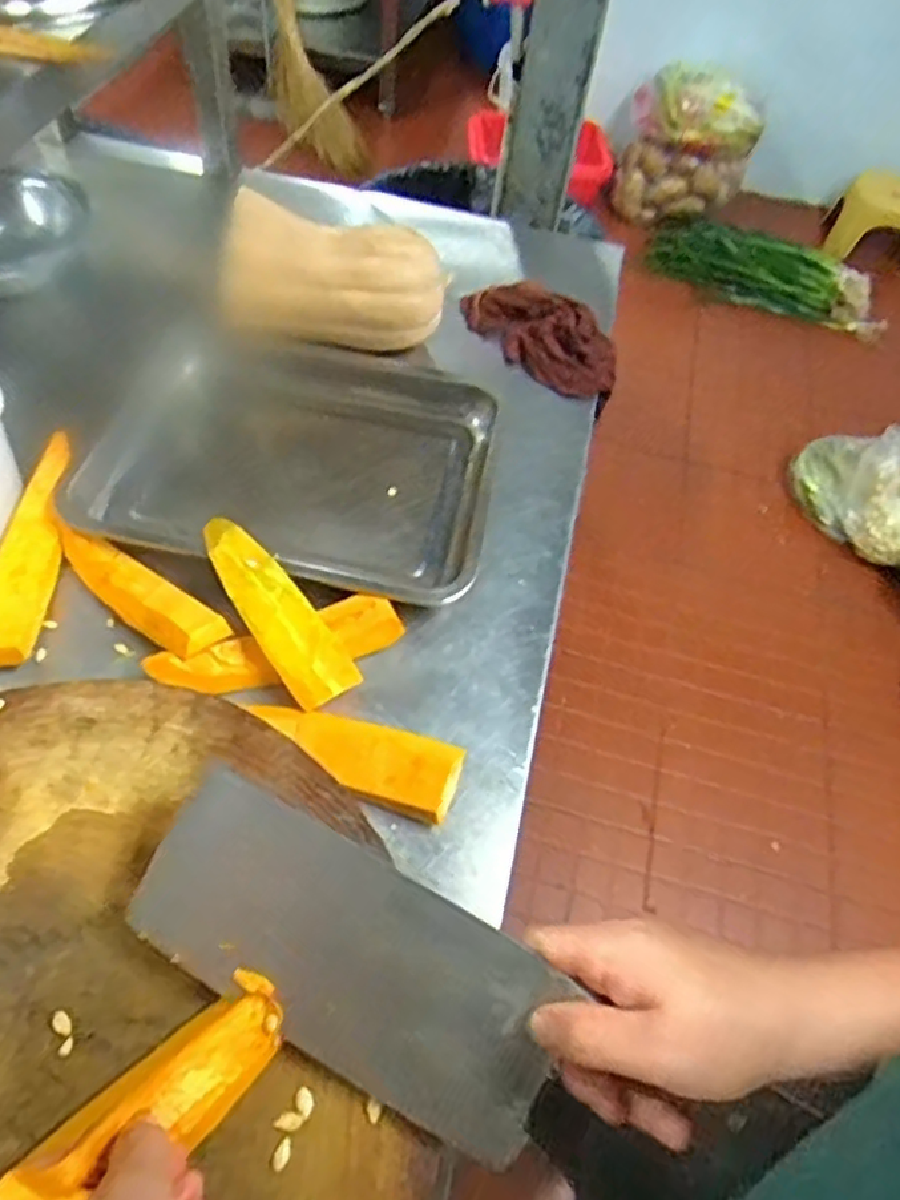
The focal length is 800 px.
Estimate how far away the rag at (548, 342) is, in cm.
87.1
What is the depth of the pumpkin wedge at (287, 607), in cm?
59.3
